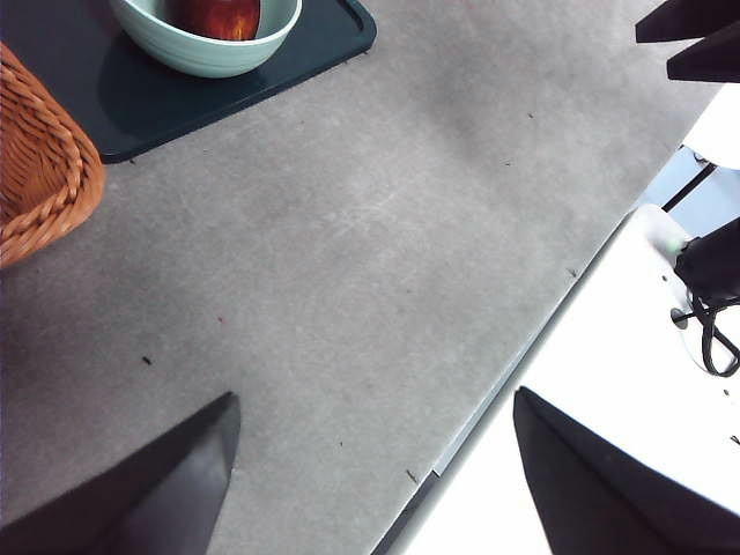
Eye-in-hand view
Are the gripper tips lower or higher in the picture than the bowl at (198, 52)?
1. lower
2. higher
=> 1. lower
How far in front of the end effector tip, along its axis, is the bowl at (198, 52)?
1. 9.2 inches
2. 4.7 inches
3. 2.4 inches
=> 1. 9.2 inches
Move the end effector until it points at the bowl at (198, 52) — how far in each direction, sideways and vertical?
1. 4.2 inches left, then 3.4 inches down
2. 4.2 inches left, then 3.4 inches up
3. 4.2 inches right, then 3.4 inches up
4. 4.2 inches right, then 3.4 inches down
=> 2. 4.2 inches left, then 3.4 inches up
